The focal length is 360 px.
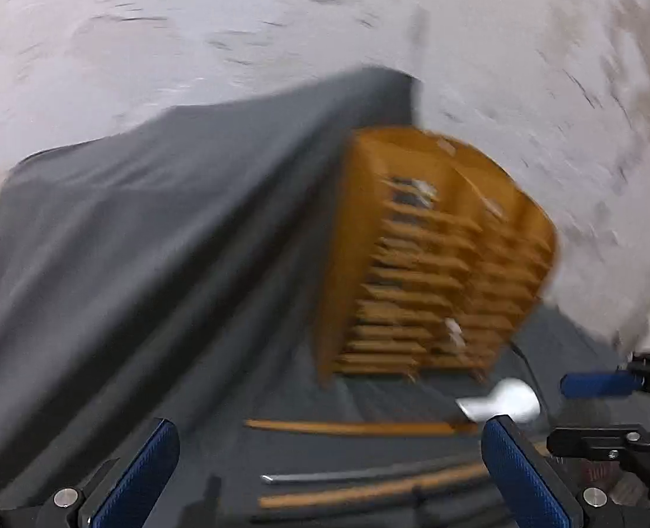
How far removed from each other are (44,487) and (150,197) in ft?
0.481

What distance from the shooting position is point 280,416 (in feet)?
0.670

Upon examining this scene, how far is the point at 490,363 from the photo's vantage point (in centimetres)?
25.9

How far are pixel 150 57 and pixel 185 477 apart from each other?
42.5 cm

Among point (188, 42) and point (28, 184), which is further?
point (188, 42)

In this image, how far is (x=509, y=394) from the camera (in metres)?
0.254

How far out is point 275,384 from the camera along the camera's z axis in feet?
0.729

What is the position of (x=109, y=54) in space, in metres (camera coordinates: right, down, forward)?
(-0.252, -0.259, 0.321)

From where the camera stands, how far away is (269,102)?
25.4cm

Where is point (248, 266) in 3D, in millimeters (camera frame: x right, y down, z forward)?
(-40, 1, 188)

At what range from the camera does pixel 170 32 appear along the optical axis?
33.4cm

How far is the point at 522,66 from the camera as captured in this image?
46.6cm

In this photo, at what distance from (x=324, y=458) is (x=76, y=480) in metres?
0.135

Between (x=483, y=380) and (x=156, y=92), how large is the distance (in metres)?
0.460

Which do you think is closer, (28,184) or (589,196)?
(28,184)

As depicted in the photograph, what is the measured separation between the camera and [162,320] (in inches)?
5.92

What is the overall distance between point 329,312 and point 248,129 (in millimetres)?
132

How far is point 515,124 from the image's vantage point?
516mm

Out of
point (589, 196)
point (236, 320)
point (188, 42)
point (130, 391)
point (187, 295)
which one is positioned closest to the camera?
point (130, 391)

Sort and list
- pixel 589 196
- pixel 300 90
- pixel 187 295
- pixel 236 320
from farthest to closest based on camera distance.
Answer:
pixel 589 196
pixel 300 90
pixel 236 320
pixel 187 295

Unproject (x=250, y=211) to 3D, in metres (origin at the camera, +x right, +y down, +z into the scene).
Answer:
(-0.038, -0.028, 0.184)

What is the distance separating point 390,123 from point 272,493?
268 millimetres

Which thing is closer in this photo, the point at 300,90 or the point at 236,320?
the point at 236,320
